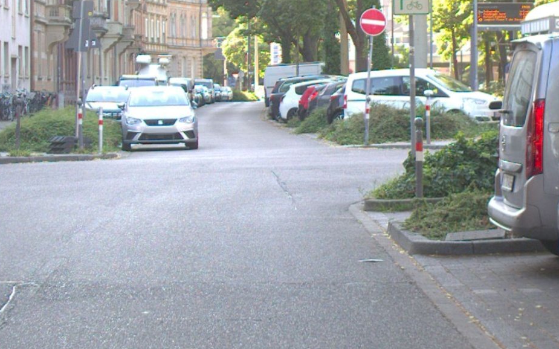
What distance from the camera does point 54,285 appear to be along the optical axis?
1518 centimetres

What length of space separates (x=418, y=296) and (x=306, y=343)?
253 centimetres

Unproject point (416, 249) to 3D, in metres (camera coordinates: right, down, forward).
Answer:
(1.21, 0.66, 18.37)

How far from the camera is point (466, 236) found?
1761cm

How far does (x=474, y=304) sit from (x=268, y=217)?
25.2ft

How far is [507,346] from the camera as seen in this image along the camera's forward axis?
475 inches

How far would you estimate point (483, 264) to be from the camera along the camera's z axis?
16.8 m

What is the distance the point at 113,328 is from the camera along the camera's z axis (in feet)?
42.3

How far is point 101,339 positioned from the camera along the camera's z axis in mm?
12244

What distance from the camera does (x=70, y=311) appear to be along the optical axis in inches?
536

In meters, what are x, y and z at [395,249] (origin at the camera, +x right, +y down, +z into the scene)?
(1.01, 0.65, 18.09)

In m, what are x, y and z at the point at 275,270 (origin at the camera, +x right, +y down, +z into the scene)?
(-0.03, 0.75, 16.35)

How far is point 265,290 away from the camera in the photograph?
48.9ft

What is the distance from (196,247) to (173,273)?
2.10 m

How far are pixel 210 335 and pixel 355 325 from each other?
1055 mm

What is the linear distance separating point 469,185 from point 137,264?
7.00 meters

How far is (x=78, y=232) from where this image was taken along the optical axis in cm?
1991
